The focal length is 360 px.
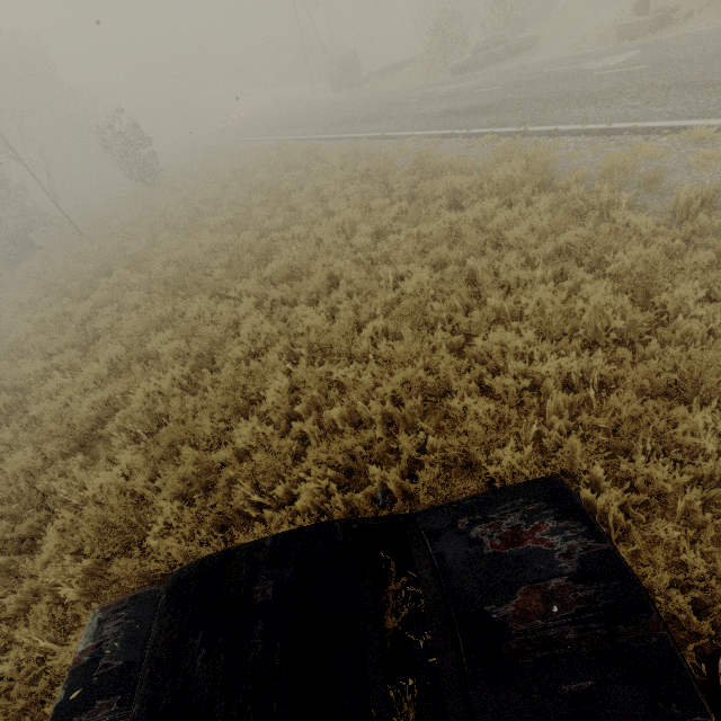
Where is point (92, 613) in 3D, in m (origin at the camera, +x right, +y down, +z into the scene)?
(-2.38, 2.25, 3.20)

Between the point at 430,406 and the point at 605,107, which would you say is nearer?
the point at 430,406

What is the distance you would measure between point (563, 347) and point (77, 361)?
965cm

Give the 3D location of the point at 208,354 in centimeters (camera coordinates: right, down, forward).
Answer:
(-286, -12, 681)

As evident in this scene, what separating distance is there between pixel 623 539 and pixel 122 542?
5487 mm

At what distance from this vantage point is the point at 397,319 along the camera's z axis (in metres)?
5.41

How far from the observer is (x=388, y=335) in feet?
19.5

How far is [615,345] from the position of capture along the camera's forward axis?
438 centimetres

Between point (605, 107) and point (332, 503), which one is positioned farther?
point (605, 107)

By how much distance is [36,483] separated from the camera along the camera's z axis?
553cm

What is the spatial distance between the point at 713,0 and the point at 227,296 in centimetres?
2038

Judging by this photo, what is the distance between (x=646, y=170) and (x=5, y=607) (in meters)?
11.3

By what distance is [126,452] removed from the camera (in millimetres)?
5293

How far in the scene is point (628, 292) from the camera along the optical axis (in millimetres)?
4895

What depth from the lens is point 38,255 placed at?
19.8m

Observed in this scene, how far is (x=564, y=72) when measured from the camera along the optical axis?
1217cm

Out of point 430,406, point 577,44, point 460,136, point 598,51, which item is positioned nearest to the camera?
point 430,406

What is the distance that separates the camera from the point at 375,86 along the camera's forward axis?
2686 cm

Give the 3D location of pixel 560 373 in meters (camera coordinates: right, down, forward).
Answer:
(2.31, 0.15, 4.16)

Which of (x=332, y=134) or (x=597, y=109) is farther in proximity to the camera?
(x=332, y=134)

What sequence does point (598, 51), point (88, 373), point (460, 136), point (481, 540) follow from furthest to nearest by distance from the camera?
1. point (598, 51)
2. point (460, 136)
3. point (88, 373)
4. point (481, 540)

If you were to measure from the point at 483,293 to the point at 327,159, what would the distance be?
12787mm

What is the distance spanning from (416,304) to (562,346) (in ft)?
6.64
